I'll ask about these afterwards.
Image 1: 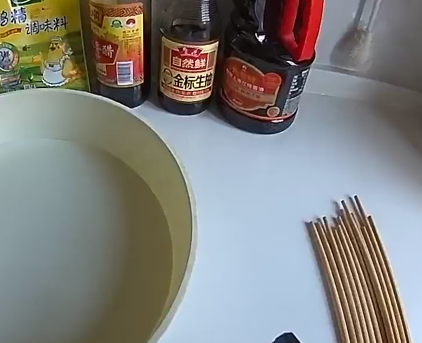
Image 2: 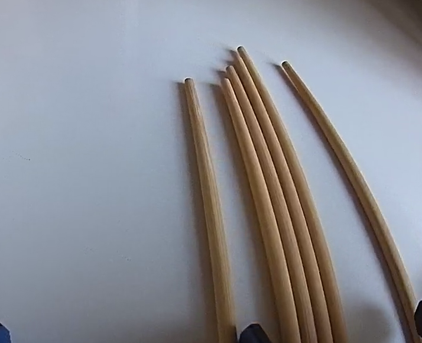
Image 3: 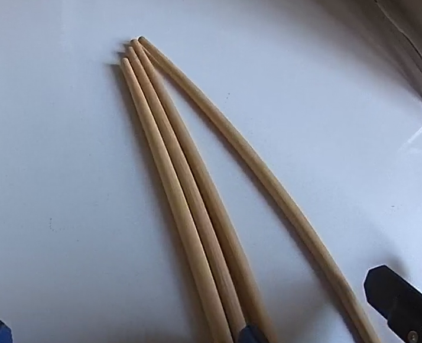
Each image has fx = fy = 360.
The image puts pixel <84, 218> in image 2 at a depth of 12.9 cm.
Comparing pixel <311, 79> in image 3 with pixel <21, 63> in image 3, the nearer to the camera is pixel <21, 63> in image 3.
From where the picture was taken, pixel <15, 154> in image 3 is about 13.7 cm away.
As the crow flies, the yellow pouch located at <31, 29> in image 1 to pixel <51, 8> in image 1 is 3.5 cm.
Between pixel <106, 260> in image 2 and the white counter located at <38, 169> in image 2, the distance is 4.9 cm.
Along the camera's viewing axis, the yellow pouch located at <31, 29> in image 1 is 36.7 cm out.
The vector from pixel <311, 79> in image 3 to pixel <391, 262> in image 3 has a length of 12.6 cm.
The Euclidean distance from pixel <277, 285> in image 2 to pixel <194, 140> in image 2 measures 7.1 cm.
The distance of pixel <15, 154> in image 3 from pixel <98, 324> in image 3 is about 8.0 cm.
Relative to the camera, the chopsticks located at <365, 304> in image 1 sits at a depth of 29.8 cm.
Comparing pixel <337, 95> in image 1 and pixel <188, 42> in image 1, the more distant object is pixel <337, 95> in image 1.
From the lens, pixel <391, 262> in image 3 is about 17.8 cm away.
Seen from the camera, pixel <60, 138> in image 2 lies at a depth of 14.7 cm.
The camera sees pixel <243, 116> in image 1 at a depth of 40.9 cm.
